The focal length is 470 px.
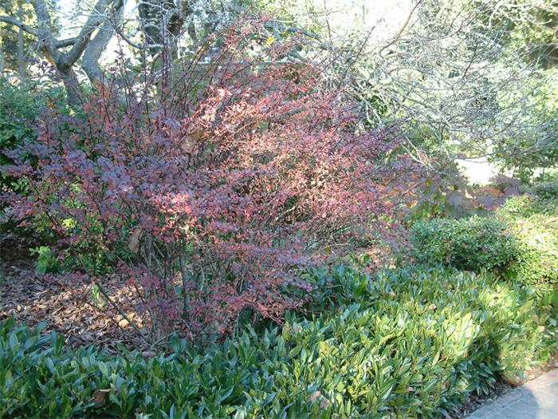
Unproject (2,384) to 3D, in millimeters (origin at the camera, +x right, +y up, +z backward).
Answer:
(-1291, -816, -2211)

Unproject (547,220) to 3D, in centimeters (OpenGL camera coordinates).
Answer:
(322, -13, -567)

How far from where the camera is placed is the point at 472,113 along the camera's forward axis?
630 centimetres

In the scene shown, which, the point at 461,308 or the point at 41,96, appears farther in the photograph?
the point at 41,96

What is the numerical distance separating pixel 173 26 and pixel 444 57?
12.8ft

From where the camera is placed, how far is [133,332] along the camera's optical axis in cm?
402

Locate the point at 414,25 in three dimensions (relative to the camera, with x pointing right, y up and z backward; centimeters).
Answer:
(202, 274, -707)

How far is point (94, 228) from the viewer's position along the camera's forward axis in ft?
13.8

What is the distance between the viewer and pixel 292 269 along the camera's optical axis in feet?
12.1

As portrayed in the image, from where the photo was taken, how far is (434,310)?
12.8ft

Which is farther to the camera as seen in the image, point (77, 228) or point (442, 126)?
point (442, 126)

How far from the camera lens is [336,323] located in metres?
3.37

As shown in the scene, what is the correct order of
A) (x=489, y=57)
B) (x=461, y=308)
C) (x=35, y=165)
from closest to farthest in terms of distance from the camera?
(x=461, y=308), (x=35, y=165), (x=489, y=57)

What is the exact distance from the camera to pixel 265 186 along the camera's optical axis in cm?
338

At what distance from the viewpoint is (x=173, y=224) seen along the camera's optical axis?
283 cm

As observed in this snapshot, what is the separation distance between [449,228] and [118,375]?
4.20 m

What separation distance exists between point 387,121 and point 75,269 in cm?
442

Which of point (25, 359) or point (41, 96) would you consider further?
point (41, 96)

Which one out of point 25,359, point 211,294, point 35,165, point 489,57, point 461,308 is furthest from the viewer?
point 489,57

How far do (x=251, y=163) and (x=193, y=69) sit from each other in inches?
31.7

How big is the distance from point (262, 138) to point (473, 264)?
11.0 feet

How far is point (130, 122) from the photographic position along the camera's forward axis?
10.1ft

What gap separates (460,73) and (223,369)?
6.25 m
